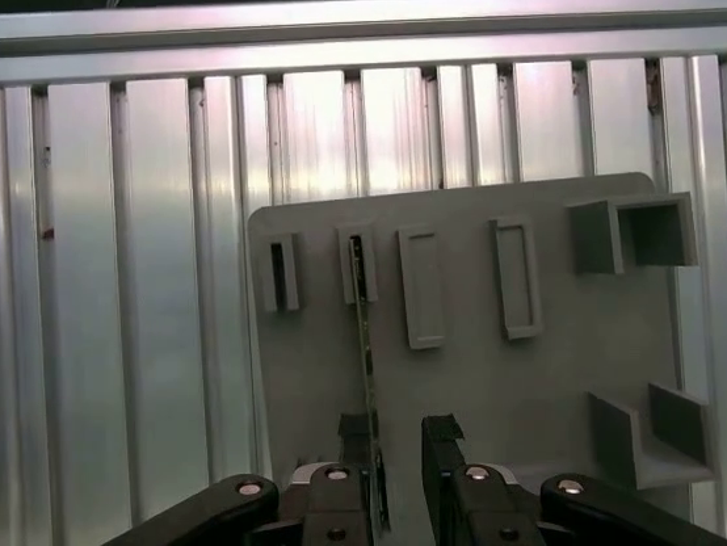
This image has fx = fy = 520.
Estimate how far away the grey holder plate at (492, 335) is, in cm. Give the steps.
True size: about 20.6 cm
Edge pixels: (264, 382), (672, 344)
Apparent size = sqrt((672 - 264)^2 + (382 - 344)^2) = 410 px
Distance from the camera = focal length * true size / apparent size = 520 * 20.6 / 410 = 26.1 cm
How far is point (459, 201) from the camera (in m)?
0.258
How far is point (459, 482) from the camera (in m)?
0.114
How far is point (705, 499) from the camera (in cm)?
26.8
